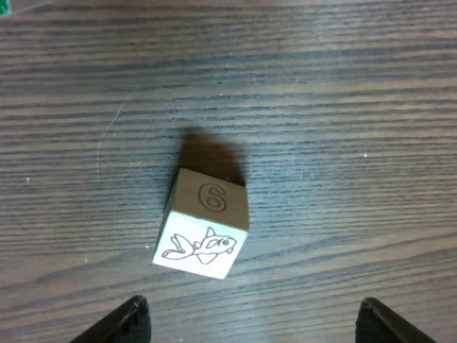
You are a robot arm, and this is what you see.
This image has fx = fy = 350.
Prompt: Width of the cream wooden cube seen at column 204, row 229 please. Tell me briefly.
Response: Probably around 0.032 metres.

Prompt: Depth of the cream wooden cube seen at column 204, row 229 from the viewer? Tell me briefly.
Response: Depth: 0.129 metres.

